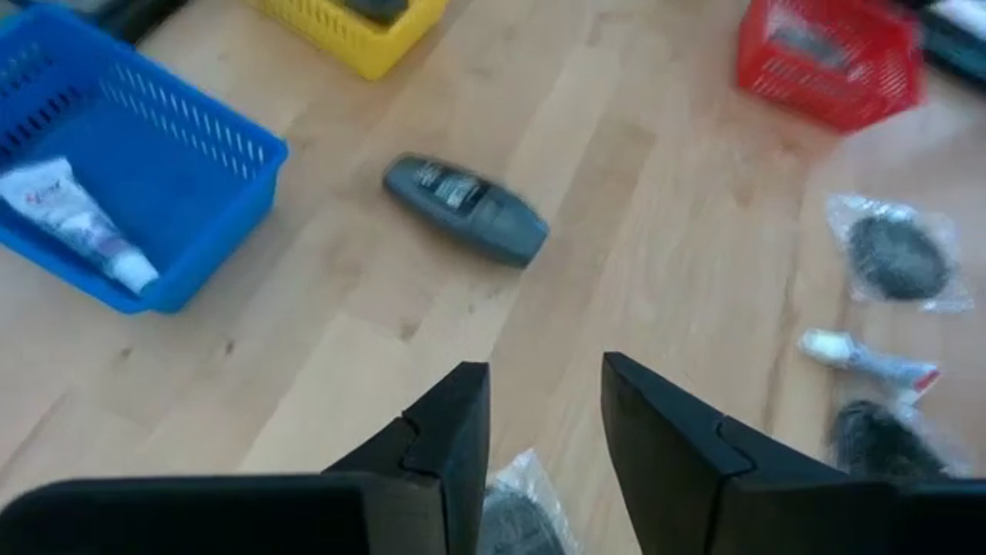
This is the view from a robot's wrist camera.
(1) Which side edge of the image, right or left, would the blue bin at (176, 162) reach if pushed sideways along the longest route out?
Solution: Right.
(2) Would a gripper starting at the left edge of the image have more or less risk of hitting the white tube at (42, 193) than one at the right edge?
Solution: More.
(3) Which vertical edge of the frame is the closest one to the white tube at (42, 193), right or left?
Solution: Left.
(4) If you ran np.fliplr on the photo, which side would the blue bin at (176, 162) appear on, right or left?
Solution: Right.
